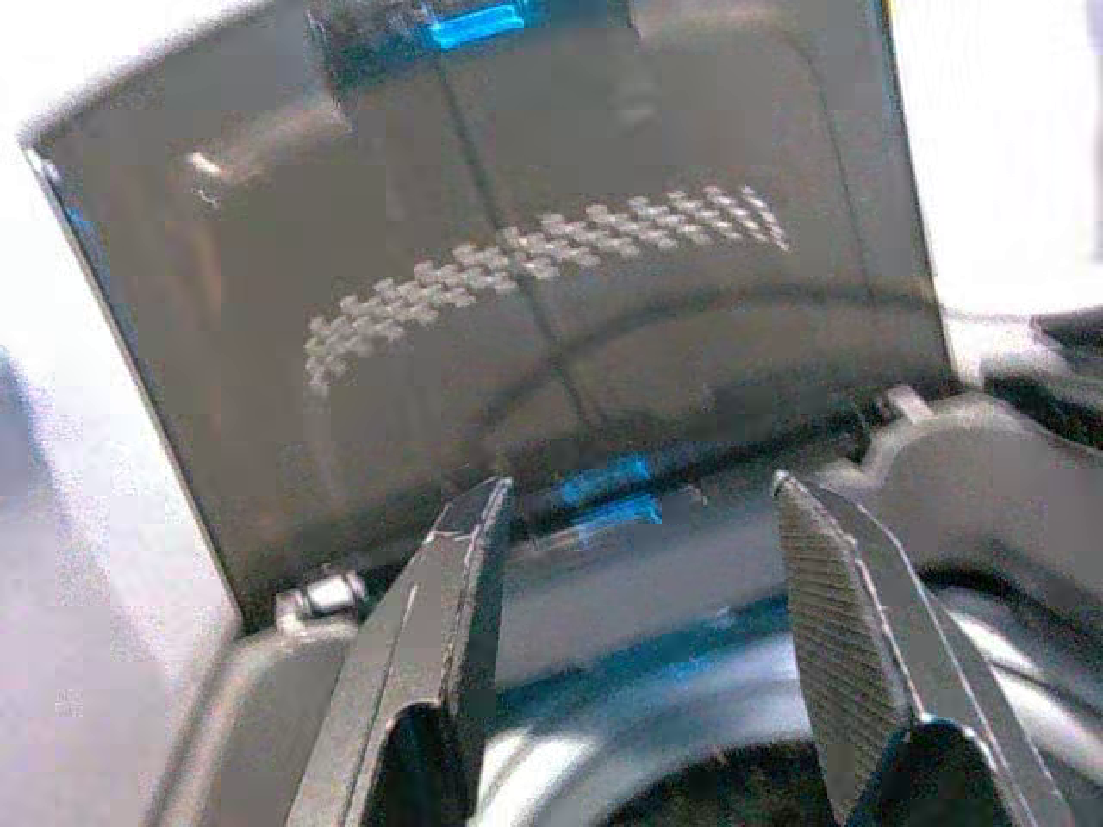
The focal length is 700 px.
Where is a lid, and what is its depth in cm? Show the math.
Position in the image: (535, 242)
Endpoints: (131, 356), (896, 93)
Apparent size = √((896 - 131)² + (356 - 93)²) = 809 px
True size ≈ 40.7 cm
Depth = focal length · true size / apparent size = 700 · 40.7 / 809 = 35.2 cm
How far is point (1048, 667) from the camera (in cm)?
35.4
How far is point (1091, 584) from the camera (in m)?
0.316
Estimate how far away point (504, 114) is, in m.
0.329
